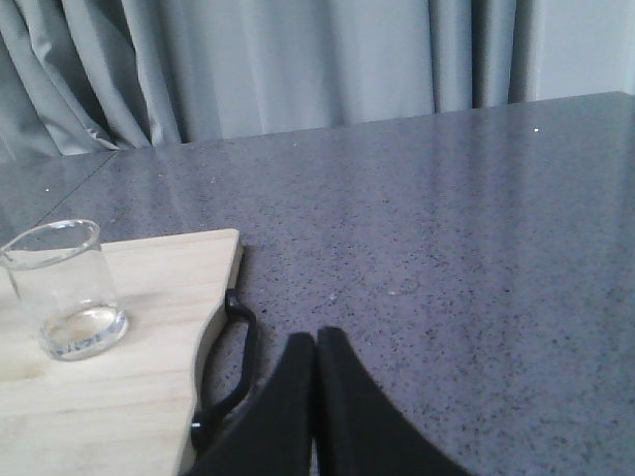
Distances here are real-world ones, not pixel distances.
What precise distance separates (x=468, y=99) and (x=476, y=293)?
43.9 centimetres

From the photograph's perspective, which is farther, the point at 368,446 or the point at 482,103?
the point at 482,103

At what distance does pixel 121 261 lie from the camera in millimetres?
363

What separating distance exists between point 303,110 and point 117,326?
460 millimetres

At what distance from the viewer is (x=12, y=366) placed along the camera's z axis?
0.888ft

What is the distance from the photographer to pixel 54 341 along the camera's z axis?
26.4cm

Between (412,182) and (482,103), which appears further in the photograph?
(482,103)

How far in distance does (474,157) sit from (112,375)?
39.7 centimetres

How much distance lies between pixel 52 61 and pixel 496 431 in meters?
0.637

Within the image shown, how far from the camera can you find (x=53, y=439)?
220 mm

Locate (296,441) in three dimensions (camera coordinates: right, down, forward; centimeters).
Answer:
(-0.3, 2.9, 7.2)

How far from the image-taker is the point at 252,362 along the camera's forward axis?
264 mm

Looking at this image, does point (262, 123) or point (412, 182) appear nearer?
point (412, 182)

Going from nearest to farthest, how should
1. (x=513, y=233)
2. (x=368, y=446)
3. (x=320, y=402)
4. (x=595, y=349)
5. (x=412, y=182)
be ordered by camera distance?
(x=368, y=446) < (x=320, y=402) < (x=595, y=349) < (x=513, y=233) < (x=412, y=182)

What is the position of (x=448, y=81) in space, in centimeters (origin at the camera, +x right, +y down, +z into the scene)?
(17.0, -20.4, 65.5)

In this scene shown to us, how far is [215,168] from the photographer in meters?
0.579

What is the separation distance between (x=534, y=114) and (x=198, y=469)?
645 mm

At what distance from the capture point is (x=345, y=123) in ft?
2.283

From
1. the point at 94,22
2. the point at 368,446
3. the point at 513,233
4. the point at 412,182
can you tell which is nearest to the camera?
the point at 368,446

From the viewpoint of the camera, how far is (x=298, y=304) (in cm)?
32.1

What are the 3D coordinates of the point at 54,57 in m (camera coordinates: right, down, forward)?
(-0.320, -0.220, 0.618)

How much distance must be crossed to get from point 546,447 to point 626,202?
0.255 meters

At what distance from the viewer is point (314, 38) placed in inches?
25.03
